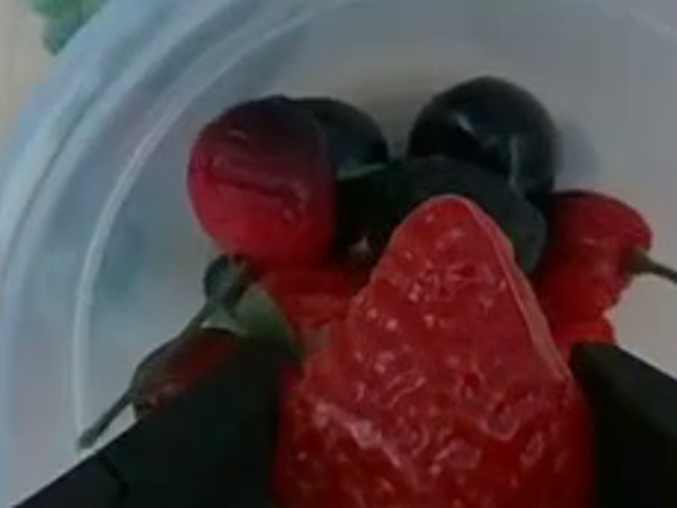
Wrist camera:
Q: I need the width of the red berry at pixel (258, 155).
A: 1.6 cm
Q: How far is the red berry at pixel (258, 155) from the strawberry at pixel (436, 468)?
A: 4.0 cm
Q: Is the dark berry at pixel (483, 125) nearer to the camera than the red berry at pixel (258, 155), or the other way round?
A: the red berry
